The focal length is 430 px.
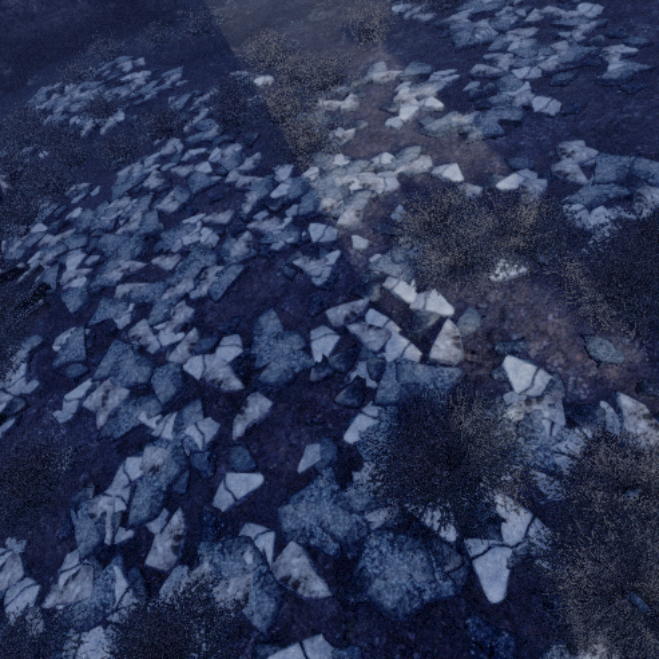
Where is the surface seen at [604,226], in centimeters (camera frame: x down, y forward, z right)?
(-106, 448, 289)

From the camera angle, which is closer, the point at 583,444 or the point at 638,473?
the point at 638,473

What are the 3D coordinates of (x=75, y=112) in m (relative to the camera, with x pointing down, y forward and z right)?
(-5.16, 10.93, -6.10)

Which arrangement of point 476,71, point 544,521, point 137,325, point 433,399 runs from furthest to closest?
1. point 476,71
2. point 137,325
3. point 433,399
4. point 544,521

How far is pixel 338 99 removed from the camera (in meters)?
7.89

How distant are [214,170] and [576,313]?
612 cm

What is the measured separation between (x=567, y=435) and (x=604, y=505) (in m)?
0.61

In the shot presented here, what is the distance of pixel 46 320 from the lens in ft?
20.5

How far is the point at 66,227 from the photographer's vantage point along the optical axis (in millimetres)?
7734

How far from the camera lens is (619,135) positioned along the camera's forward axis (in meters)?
5.38

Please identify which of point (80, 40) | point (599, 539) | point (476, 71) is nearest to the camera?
point (599, 539)

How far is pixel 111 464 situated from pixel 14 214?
5762 millimetres

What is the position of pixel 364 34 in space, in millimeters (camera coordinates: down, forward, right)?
(-5858, 8988, 720)

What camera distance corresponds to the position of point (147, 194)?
24.5 ft

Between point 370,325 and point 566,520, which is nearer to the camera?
point 566,520

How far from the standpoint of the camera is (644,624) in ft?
7.56

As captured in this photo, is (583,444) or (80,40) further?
(80,40)

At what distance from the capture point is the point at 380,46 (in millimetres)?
8634

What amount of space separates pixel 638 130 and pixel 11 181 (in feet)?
35.1

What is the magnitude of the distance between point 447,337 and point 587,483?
174 cm

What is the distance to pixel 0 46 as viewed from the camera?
1319 cm

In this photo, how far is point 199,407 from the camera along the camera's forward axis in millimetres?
4466

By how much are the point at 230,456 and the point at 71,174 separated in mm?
7780
